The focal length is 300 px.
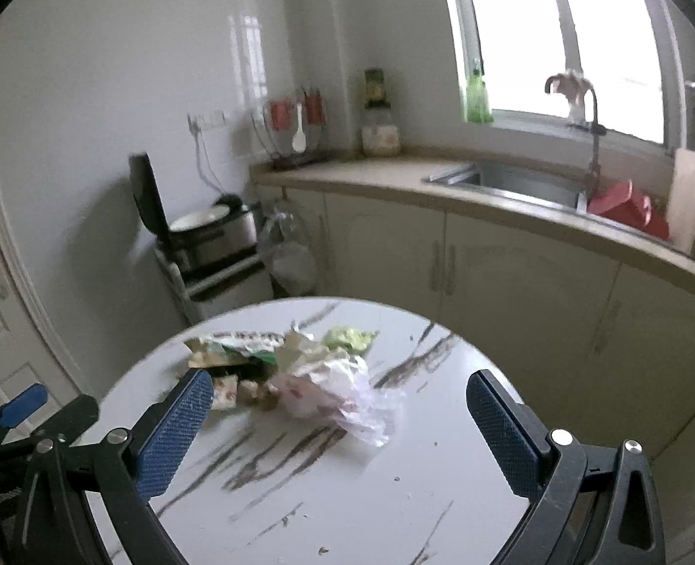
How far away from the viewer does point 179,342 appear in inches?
17.03

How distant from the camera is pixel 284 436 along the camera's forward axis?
286 millimetres

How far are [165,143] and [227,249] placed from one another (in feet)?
1.622

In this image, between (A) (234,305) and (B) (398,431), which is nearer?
(B) (398,431)

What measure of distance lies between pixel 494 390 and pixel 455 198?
2.053ft

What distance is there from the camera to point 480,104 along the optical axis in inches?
37.89

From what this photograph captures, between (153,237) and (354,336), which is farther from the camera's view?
(153,237)

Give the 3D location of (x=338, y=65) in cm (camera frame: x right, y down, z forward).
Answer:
(-2.8, -93.2, 105.4)

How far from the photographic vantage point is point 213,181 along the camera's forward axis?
106.8 cm

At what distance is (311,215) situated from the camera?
101.9 cm

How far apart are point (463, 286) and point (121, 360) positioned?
1254 millimetres

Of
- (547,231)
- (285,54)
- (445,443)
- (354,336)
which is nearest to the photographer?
(445,443)

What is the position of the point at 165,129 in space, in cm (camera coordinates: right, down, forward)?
(-65.8, -56.4, 85.4)

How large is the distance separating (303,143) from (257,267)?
1.775ft

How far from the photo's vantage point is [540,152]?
0.881 m

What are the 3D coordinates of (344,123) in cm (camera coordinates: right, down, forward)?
(-1.0, -69.0, 119.0)

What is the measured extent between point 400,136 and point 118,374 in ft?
5.194

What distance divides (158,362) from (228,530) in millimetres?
295

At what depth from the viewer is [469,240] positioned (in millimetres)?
663

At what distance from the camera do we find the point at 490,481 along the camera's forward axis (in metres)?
0.213

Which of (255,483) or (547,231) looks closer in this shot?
(255,483)

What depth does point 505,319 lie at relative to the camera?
677 millimetres

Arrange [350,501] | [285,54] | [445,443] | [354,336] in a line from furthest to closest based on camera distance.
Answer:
[285,54] > [354,336] > [445,443] > [350,501]
